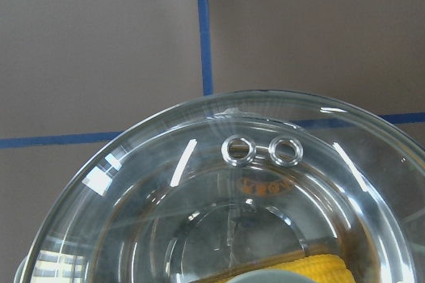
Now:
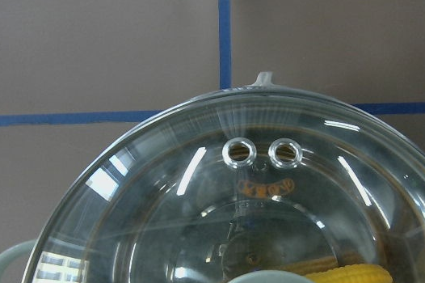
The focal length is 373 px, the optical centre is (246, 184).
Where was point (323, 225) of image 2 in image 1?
[292, 223]
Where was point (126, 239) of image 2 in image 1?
[128, 239]
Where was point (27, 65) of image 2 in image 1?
[38, 94]
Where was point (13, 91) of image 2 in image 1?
[27, 117]
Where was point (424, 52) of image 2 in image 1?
[378, 72]
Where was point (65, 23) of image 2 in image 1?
[69, 57]
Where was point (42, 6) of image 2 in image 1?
[49, 43]
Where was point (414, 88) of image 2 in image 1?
[371, 103]
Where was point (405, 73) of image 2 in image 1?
[362, 91]
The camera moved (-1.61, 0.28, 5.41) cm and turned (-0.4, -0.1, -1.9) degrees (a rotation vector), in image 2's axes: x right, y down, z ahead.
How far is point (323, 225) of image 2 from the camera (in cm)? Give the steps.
Match in image 1: (292, 223)
Lens distortion: small
Without the rotation = (292, 223) rotated by (0.4, 0.1, 1.9) degrees = (291, 222)
Parallax in x = 291 - 323 = -32 px
Pixels from centre = 291 - 246 = 45 px
Depth = (focal length * move right - pixels from centre * move ahead) / parallax = (373 * (-1.61) - 45 * 5.41) / (-32) = (-600.53 - 243.45) / (-32) = -843.98 / (-32) = 26.4 cm
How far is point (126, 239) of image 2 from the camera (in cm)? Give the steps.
Match in image 1: (128, 239)
Lens distortion: small
Without the rotation = (128, 239) rotated by (0.4, 0.1, 1.9) degrees = (127, 232)
Parallax in y = 232 - 239 = -7 px, too small to triangulate
Depth ~ 24.2 cm
